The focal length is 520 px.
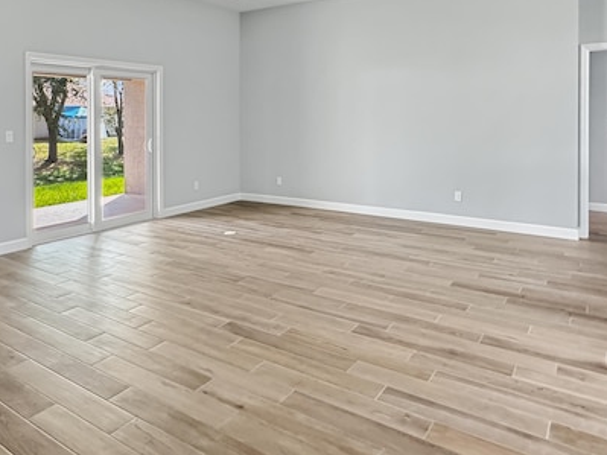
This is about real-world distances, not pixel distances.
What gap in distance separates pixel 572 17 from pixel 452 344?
4.47 metres

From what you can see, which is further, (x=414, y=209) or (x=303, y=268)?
(x=414, y=209)

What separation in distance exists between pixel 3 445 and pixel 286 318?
6.36ft

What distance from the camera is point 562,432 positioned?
98.5 inches

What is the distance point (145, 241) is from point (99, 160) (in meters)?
1.21

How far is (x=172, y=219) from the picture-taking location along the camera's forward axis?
695 cm

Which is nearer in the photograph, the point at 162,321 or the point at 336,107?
the point at 162,321

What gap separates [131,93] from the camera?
6.64 m

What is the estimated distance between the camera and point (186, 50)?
7.16 m

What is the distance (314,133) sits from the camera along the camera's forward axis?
25.7 feet

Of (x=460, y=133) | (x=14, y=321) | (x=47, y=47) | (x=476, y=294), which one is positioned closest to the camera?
(x=14, y=321)

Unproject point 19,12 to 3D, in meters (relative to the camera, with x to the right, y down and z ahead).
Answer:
(-2.89, -2.18, 4.88)

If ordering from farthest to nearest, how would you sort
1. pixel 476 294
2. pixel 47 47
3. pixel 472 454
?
pixel 47 47
pixel 476 294
pixel 472 454

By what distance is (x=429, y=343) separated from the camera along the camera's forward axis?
3.37 metres

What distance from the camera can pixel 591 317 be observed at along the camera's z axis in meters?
3.91

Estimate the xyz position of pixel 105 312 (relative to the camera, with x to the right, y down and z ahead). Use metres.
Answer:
(-1.42, 0.61, 3.61)

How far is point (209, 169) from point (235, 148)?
2.38 ft

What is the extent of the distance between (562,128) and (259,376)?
196 inches

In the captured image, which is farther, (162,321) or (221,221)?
(221,221)

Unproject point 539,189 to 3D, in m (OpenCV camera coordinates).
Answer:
(2.69, -0.46, 6.42)

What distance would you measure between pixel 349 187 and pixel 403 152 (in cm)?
95

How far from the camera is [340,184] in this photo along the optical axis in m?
7.76

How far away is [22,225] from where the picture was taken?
5191mm
